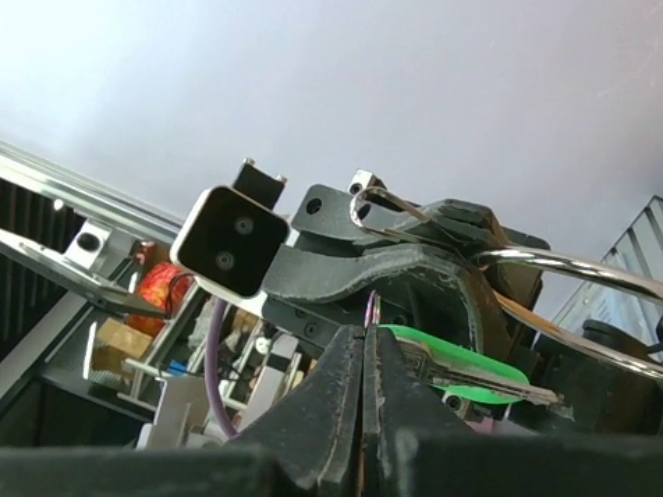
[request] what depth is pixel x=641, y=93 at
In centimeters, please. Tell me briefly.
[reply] Relative to the camera, pixel x=641, y=93 sits at a depth of 56.7 centimeters.
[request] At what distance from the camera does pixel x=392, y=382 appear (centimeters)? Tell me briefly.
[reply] In this image, the depth of pixel x=392, y=382 is roughly 10.1 centimeters.
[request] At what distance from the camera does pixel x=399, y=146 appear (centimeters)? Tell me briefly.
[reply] Looking through the camera, pixel x=399, y=146 is about 65.5 centimeters away.
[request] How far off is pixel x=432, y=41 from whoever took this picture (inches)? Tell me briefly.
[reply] The range from the camera to pixel x=432, y=41 is 23.1 inches.
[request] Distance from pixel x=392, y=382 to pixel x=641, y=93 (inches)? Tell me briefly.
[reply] The segment joining pixel x=641, y=93 and pixel x=392, y=382 has a length of 22.7 inches.
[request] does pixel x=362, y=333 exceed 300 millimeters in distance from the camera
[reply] no
